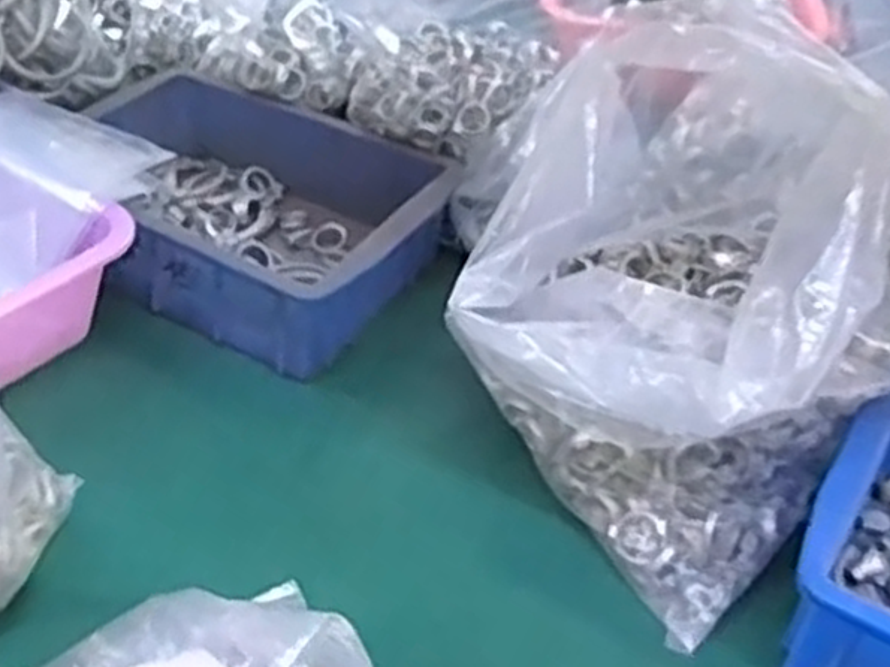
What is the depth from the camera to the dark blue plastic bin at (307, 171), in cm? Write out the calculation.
Edges: (84, 111), (439, 240)
Actual span parallel to the image plane ~ 24.7 cm
Span in pixels = sqrt((439 - 84)**2 + (240 - 111)**2) = 378 px
Focal length ~ 1070 px
Depth = focal length * actual span / span in pixels = 1070 * 24.7 / 378 = 69.9 cm
